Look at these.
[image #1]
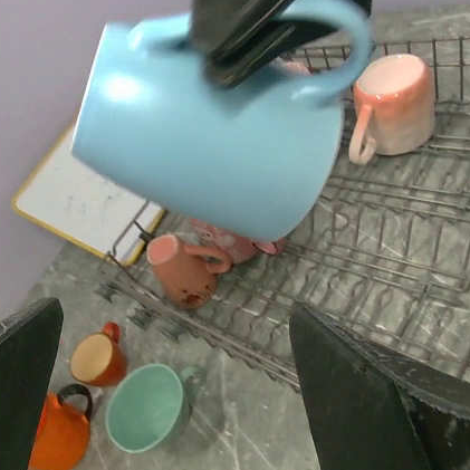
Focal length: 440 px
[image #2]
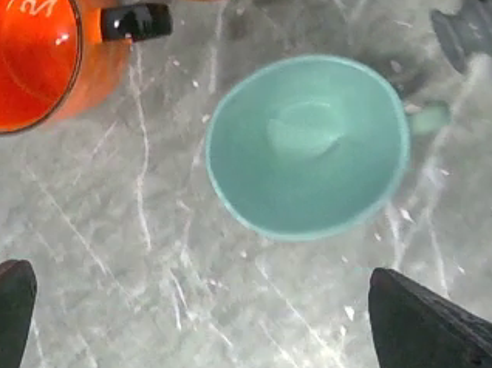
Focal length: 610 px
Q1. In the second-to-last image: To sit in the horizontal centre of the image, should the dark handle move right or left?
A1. right

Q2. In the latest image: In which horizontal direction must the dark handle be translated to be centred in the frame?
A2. right

